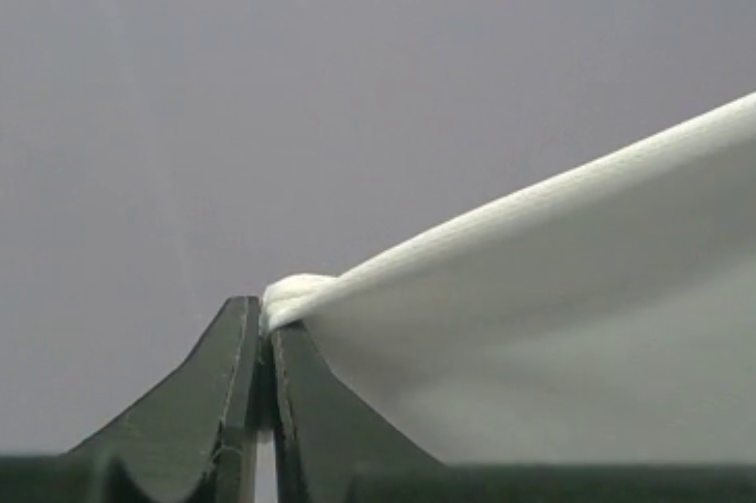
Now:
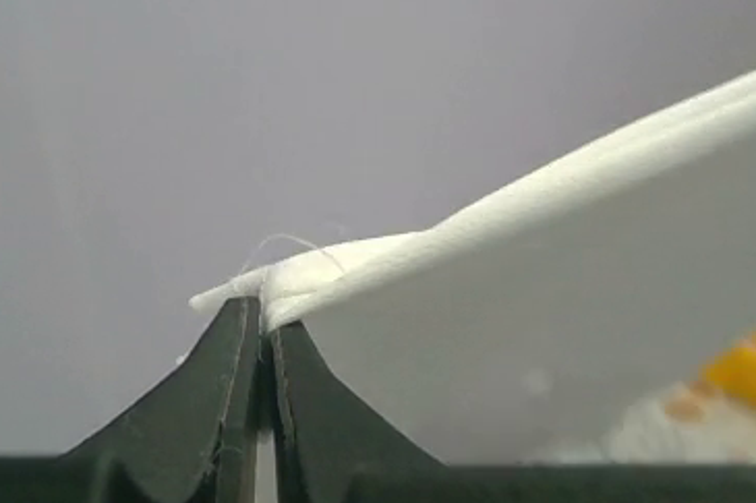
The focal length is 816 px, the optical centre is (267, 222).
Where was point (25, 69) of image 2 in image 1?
[172, 258]
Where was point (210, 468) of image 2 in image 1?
on the gripper
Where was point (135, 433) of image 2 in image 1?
on the gripper
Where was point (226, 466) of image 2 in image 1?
on the gripper
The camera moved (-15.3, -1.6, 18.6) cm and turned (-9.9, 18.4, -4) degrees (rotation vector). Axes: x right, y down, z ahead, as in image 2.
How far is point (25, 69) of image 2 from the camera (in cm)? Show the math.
Match in image 1: (172, 258)
Lens distortion: small
With the camera's turn undone = (172, 258) rotated by (9.9, -18.4, 4) degrees = (-114, 94)
Disparity in x = -114 - 25 = -139 px
Pixels from centre = -114 - 267 = -381 px
Depth = (focal length * move right - pixels from centre * move ahead) / disparity = (816 * (-15.3) - (-381) * 18.6) / (-139) = (-12484.8 - (-7086.6)) / (-139) = -5398.2 / (-139) = 38.8 cm
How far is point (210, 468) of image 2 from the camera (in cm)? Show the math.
Match in image 1: it moves with the camera, so can't triangulate
Depth ≈ 7.4 cm
